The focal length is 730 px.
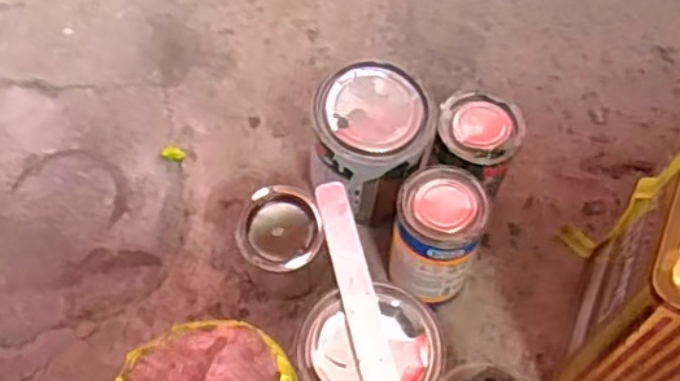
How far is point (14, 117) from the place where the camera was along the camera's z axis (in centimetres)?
74.4

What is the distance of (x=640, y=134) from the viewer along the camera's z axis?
747 millimetres

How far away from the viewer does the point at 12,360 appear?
63.4 cm

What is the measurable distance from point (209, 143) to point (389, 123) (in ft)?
0.74

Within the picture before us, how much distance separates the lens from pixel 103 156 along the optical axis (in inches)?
28.88

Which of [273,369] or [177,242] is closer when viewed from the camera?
[273,369]

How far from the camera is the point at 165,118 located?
2.500ft

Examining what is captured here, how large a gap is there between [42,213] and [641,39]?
65.8 cm

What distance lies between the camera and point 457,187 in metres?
0.58

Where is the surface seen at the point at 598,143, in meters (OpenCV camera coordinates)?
(0.266, -0.049, 0.747)

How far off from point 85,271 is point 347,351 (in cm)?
29.5

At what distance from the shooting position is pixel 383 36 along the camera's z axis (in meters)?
0.80

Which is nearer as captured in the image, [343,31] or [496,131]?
[496,131]

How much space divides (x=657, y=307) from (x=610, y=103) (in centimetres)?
39.0

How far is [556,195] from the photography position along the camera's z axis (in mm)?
720

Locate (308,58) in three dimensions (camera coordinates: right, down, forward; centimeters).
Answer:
(-3.4, -14.2, 78.2)

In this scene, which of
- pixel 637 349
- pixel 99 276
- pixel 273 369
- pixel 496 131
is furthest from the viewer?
pixel 99 276

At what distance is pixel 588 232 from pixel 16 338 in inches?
21.12

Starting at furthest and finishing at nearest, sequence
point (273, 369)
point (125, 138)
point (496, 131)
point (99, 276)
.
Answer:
point (125, 138) → point (99, 276) → point (496, 131) → point (273, 369)

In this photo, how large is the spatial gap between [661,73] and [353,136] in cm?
38.7

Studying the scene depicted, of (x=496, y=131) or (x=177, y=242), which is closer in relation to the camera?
(x=496, y=131)

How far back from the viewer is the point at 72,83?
77.2 centimetres

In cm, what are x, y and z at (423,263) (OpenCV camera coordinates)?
(6.9, 6.0, 59.6)
